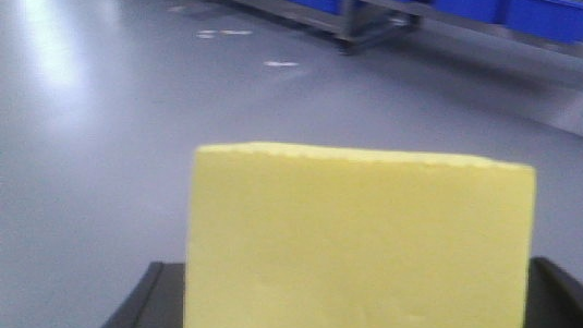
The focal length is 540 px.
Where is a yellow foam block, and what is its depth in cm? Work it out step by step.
Position in the image: (353, 289)
Edge pixels: (185, 282), (524, 304)
Apparent size = √((524 - 185)² + (304 - 282)²) = 340 px
Actual size ≈ 5.8 cm
Depth = focal length × actual size / apparent size = 540 × 5.8 / 340 = 9.2 cm
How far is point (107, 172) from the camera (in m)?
1.925
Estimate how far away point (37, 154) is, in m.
2.019
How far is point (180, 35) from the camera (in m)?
3.141
